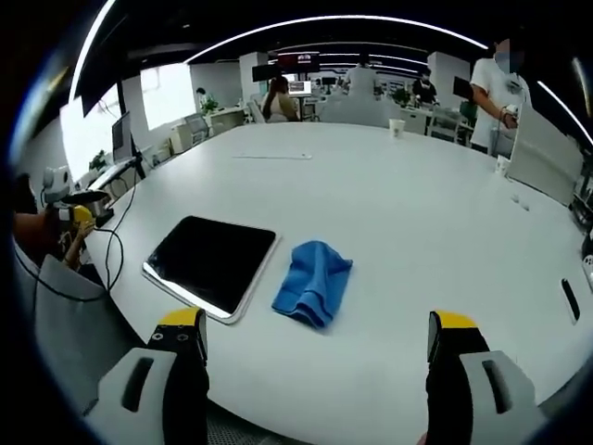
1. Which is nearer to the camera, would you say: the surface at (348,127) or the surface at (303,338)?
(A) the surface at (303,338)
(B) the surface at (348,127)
A
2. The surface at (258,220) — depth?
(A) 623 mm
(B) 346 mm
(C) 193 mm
B
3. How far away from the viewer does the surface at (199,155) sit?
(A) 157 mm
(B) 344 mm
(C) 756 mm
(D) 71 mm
C
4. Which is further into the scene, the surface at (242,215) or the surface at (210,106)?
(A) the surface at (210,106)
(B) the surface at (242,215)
A
